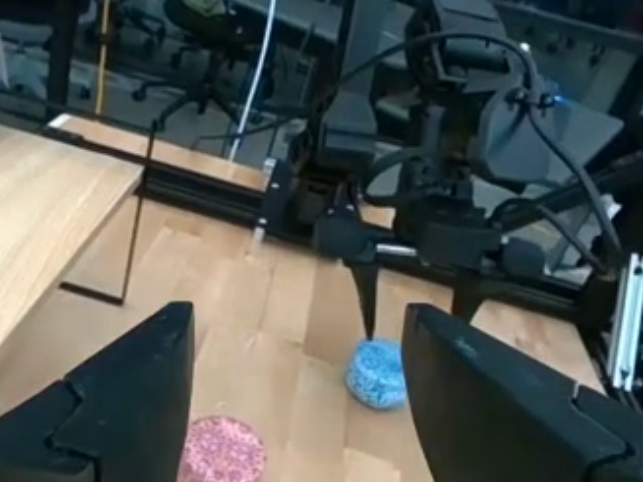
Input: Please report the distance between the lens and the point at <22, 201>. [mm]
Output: approx. 437 mm
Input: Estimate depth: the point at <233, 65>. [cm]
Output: approx. 325.3 cm
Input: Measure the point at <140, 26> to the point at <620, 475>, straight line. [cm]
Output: approx. 369.9 cm
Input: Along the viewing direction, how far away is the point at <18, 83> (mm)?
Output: approx. 2796 mm
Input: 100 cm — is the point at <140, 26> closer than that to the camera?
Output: nope
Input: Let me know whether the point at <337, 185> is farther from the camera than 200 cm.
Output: nope
